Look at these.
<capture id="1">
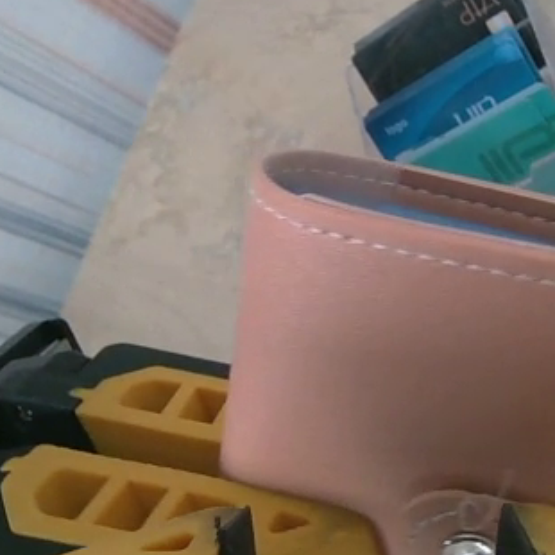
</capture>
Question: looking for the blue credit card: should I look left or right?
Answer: right

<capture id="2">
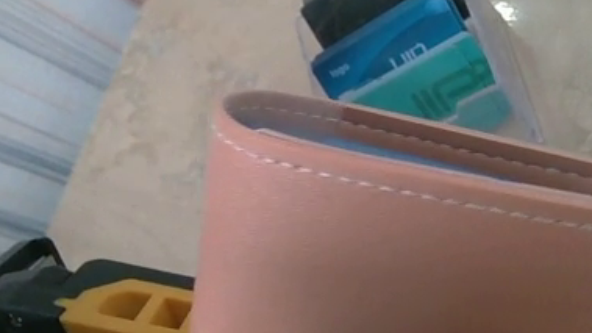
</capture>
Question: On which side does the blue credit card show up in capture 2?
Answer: right

